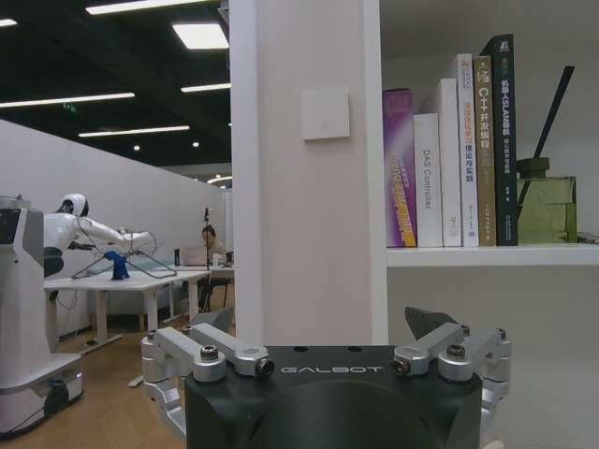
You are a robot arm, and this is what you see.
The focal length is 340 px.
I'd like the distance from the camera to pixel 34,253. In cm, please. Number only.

203.3

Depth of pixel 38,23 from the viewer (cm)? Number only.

404.0

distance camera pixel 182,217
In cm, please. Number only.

570.6

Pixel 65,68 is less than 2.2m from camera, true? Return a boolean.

false

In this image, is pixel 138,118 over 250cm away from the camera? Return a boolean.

true

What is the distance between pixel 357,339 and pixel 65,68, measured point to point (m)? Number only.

6.635

